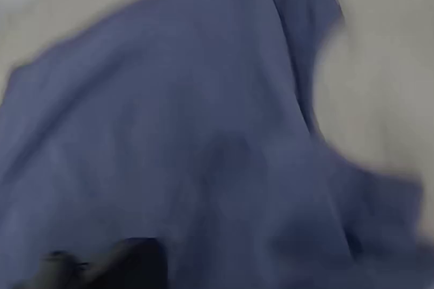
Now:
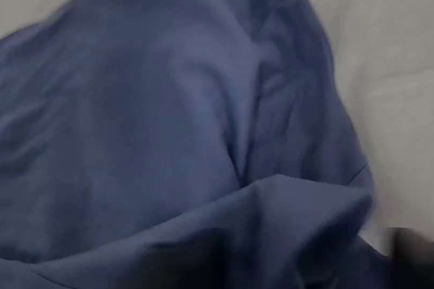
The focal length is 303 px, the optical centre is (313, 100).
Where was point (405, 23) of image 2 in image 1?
out of view
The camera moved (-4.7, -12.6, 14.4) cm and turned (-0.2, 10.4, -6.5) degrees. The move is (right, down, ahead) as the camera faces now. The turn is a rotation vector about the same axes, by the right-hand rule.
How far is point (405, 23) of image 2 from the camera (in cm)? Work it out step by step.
Same point in image 1: out of view, so can't triangulate
Estimated depth ≈ 21.2 cm
